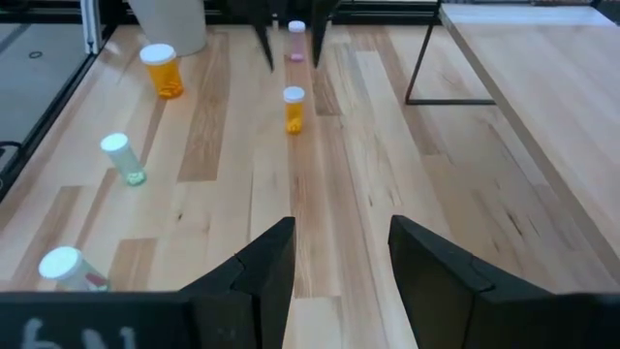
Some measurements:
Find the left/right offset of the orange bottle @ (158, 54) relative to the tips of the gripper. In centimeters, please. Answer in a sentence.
The TCP must translate sideways to align with the orange bottle @ (158, 54), by 22.5 cm to the left.
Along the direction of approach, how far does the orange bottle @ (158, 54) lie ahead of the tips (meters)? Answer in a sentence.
Along the gripper's pointing direction, the orange bottle @ (158, 54) lies ahead of the fingertips by 0.364 m.
